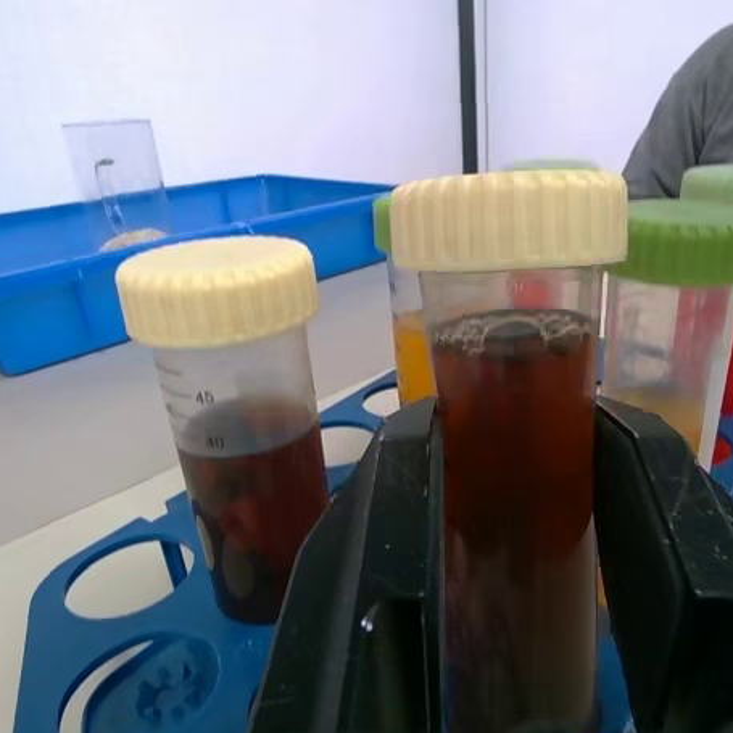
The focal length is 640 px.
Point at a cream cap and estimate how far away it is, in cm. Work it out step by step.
Pixel: (202, 294)
Endpoints: (123, 305), (314, 278)
Size in the image = sqrt((314 - 123)^2 + (305 - 278)^2) = 193 px
Actual size: about 3.2 cm
Distance = focal length * actual size / size in the image = 640 * 3.2 / 193 = 10.6 cm
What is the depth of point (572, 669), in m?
0.096
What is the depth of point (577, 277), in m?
0.082
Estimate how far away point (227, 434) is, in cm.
11.6
